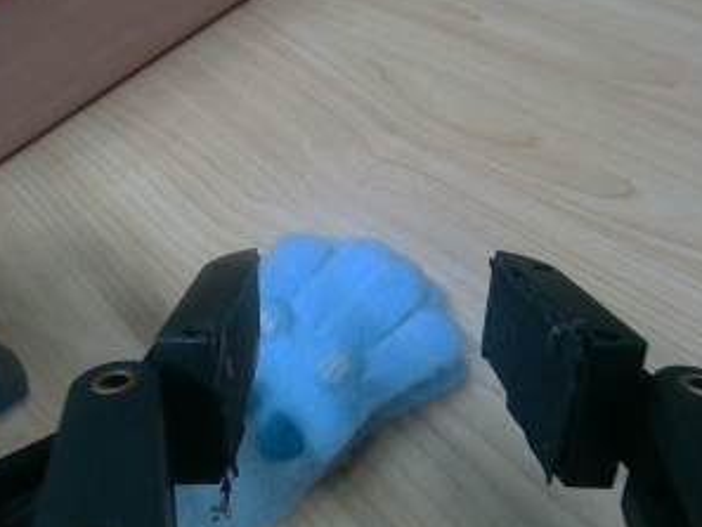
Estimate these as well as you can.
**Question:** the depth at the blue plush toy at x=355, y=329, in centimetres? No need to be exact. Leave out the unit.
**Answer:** 16

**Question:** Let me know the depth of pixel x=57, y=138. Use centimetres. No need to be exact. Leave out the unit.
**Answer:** 27

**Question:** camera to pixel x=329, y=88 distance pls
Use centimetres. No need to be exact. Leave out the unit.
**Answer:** 26

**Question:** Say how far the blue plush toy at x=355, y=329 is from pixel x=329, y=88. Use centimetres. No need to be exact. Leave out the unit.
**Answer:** 15

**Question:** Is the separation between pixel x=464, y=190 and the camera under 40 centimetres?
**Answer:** Yes

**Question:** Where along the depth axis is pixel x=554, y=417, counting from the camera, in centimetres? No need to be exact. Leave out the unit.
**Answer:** 8

